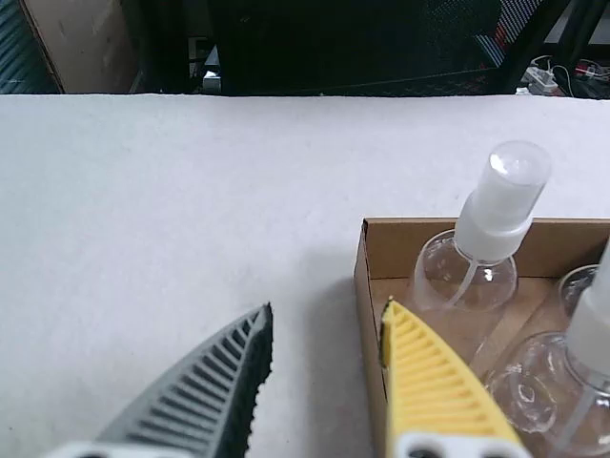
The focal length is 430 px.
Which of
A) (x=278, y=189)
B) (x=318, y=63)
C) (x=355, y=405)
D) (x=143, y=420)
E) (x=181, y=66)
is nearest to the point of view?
(x=143, y=420)

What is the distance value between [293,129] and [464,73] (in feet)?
1.274

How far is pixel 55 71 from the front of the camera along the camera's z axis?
103.4 cm

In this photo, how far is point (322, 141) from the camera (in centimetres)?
39.9

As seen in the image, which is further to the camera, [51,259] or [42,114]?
[42,114]

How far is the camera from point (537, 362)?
170 mm

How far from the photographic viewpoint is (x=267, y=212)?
333mm

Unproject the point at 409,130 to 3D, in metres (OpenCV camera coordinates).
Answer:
(0.099, -0.096, 0.413)

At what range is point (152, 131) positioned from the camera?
0.406 m

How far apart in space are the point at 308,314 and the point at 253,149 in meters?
0.179

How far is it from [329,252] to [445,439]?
0.227 m

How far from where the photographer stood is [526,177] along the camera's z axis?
135 millimetres

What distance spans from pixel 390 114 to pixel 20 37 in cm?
93.3

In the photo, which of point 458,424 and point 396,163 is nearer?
point 458,424

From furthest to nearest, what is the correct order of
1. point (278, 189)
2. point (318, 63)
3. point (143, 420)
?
point (318, 63), point (278, 189), point (143, 420)

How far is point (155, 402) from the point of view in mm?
89

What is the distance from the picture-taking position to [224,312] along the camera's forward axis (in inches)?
10.67

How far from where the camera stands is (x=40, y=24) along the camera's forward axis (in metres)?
0.965

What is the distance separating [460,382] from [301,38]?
58.4 cm

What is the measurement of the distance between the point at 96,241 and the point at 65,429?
132 millimetres

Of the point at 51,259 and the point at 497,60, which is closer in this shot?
the point at 51,259

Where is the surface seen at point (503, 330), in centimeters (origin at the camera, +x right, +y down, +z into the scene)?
(12.6, 6.4, 27.6)

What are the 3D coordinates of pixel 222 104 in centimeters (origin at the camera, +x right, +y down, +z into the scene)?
(-8.6, -12.9, 44.0)
